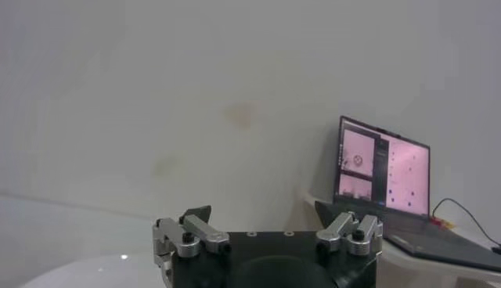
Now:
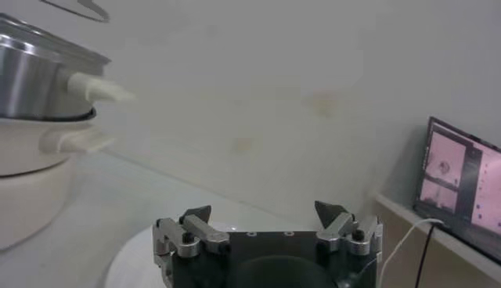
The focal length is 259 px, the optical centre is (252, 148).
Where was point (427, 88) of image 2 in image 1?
[335, 90]
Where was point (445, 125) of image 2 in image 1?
[354, 122]
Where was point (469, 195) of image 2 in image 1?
[381, 182]
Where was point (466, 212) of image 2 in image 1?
[381, 198]
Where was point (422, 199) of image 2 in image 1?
[341, 192]
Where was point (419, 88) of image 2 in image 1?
[328, 90]
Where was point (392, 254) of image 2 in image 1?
hidden
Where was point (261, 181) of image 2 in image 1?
[189, 199]
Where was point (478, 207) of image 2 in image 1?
[390, 191]
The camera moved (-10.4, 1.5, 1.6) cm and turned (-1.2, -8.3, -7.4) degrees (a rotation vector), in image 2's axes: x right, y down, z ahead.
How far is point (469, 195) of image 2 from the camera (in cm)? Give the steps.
Same point in image 1: (381, 182)
Lens distortion: small
Corrected for the turn = (381, 182) rotated by (1.2, 8.3, 7.4) degrees = (425, 199)
Parallax in x = 425 - 469 = -44 px
Pixels from centre = 425 - 252 = 173 px
Depth = (focal length * move right - pixels from centre * move ahead) / parallax = (259 * (-10.4) - 173 * 1.6) / (-44) = (-2693.6 - 276.8) / (-44) = -2970.4 / (-44) = 67.5 cm
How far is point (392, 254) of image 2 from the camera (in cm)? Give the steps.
Same point in image 1: hidden, so can't triangulate
Depth: about 59.0 cm
